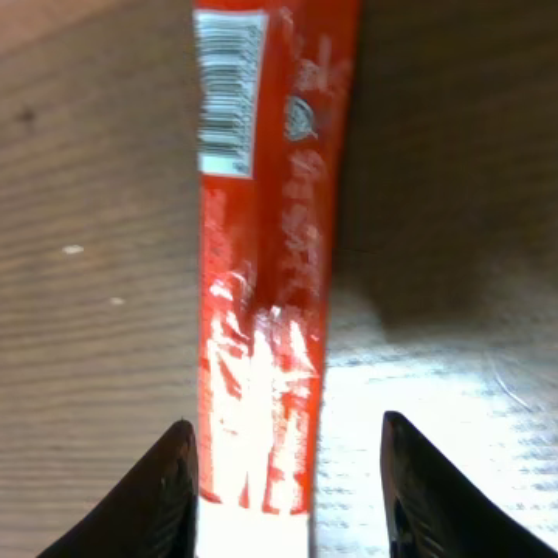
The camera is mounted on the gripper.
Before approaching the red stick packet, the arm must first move 0.1 centimetres to the left and 7.2 centimetres up.
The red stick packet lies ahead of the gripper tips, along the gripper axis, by 3.1 centimetres.
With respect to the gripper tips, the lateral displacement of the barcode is 0.9 centimetres to the left.
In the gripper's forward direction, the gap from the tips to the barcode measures 3.4 centimetres.
